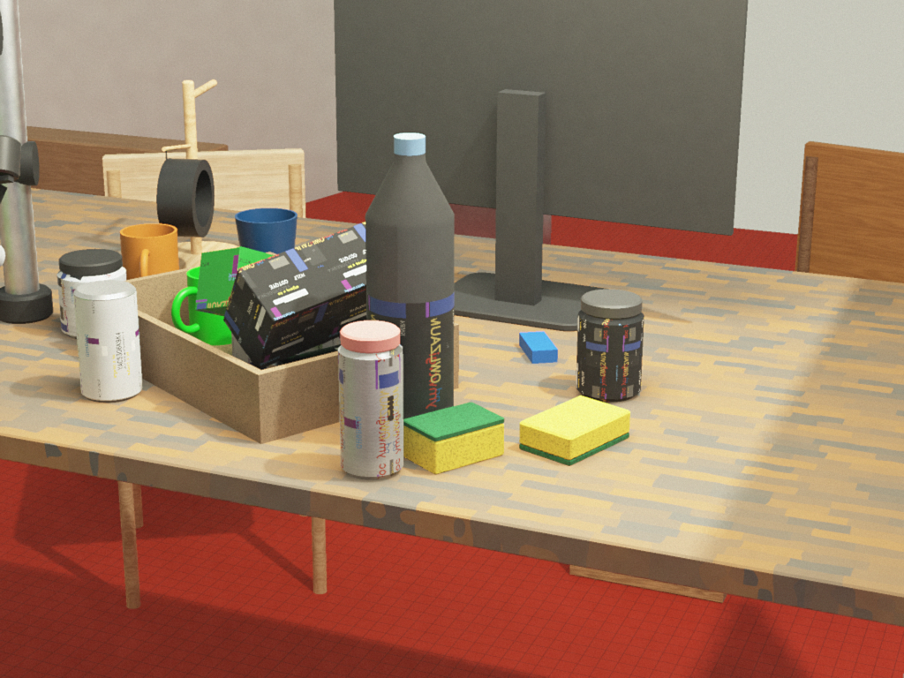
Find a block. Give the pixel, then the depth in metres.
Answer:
[538,347], 1.821 metres

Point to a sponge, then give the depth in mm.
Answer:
(574,430), 1539 mm

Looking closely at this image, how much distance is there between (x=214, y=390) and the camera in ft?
5.366

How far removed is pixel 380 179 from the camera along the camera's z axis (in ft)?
6.778

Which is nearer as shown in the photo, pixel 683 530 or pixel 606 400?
pixel 683 530

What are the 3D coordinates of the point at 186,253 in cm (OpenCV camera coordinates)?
(-37.6, -12.1, 220.7)

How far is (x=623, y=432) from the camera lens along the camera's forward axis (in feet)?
5.213

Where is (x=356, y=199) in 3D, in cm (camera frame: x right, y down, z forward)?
(-40.0, -58.4, 650.0)

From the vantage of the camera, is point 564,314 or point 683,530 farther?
point 564,314

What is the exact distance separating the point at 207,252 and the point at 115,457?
0.287m

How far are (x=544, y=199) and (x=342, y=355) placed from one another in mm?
586

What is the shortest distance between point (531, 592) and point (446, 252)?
1.823 meters

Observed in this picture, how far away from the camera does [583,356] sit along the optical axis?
5.551ft

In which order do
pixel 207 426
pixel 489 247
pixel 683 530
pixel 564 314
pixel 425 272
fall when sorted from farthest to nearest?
pixel 489 247
pixel 564 314
pixel 207 426
pixel 425 272
pixel 683 530

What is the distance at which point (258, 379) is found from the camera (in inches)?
61.37

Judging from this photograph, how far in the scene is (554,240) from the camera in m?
5.883

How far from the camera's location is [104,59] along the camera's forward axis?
5396mm

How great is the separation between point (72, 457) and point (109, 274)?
357 mm

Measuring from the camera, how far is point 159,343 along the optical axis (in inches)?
67.41
